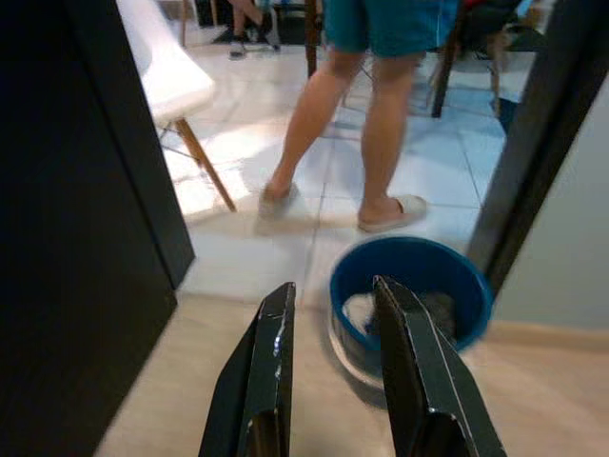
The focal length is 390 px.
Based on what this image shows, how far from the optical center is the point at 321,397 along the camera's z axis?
818 millimetres

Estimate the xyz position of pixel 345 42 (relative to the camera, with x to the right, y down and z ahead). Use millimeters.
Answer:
(94, -459, 960)

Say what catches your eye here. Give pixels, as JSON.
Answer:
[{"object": "bucket", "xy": [411, 285]}]

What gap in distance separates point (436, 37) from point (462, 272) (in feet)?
1.658

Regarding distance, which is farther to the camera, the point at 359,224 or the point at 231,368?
the point at 359,224

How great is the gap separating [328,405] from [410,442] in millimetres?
799

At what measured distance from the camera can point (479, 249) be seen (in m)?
0.999

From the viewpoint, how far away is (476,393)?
7.2 cm

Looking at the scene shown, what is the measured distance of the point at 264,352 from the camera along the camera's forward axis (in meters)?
0.078

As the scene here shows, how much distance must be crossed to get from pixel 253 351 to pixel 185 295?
96.8 cm

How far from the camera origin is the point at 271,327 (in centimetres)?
8.7

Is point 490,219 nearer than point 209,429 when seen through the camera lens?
No

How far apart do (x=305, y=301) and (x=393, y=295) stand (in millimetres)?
926

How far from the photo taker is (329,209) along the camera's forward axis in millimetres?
1293

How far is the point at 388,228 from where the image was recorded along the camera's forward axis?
4.014 ft

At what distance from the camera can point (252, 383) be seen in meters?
0.072

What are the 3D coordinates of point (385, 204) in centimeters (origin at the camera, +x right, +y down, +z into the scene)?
(23.7, -7.3, 118.6)

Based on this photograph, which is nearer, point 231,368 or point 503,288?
point 231,368
